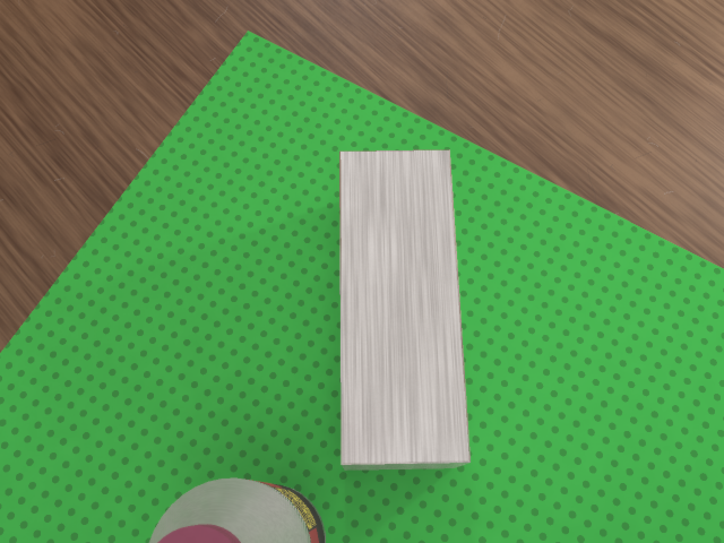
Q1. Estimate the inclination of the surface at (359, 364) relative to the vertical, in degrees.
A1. 90 deg.

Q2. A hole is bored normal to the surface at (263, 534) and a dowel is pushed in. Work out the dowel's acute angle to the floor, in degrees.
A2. 26 deg.

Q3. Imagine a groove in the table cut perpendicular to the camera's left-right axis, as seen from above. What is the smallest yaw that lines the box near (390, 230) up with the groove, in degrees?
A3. 1 deg.

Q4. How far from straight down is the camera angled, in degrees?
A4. 19 deg.

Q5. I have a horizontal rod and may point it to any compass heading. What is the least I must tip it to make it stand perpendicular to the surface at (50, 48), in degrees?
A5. 90 deg.

